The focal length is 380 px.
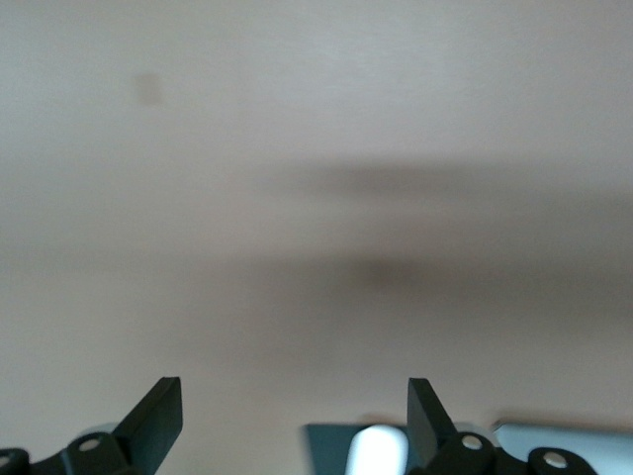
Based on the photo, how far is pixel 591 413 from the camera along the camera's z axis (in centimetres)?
42.3

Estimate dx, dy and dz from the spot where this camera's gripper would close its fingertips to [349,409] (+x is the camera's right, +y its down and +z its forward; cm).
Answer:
(4.7, 14.5, 30.8)

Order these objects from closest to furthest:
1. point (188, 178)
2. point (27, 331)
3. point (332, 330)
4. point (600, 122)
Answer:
point (600, 122) → point (188, 178) → point (332, 330) → point (27, 331)

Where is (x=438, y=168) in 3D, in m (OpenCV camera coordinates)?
(0.112, -0.069, 0.360)

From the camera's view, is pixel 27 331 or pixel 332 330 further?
pixel 27 331

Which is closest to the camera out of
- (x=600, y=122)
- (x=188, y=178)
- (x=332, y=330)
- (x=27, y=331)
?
(x=600, y=122)

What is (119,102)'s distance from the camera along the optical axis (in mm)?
385

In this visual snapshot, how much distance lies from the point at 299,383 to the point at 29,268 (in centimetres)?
36.6

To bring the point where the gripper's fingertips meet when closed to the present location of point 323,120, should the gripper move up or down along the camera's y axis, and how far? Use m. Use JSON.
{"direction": "up", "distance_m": 0.177}

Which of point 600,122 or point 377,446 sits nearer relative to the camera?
point 600,122

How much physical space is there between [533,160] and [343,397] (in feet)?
1.09

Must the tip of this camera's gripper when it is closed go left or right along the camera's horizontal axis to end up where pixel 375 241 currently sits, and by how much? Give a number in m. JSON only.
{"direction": "right", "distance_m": 0.068}

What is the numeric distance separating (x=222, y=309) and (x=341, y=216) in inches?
7.22

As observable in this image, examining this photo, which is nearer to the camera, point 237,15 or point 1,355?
point 237,15

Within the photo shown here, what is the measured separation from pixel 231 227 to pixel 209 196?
0.04 meters

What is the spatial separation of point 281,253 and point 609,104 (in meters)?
0.33

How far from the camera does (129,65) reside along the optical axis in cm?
37.1

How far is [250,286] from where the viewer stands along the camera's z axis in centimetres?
43.5

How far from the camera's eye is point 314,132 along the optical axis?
36.6 cm

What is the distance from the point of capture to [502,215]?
365 mm

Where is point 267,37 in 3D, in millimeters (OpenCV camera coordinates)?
(-47, -184, 343)

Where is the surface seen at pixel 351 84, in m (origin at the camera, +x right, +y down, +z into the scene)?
(0.029, -0.142, 0.346)

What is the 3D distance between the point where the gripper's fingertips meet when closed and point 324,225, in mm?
246

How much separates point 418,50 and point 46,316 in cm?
54.1

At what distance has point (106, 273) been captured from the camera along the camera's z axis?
1.507 feet

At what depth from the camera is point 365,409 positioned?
469 millimetres

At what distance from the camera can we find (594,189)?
0.34 meters
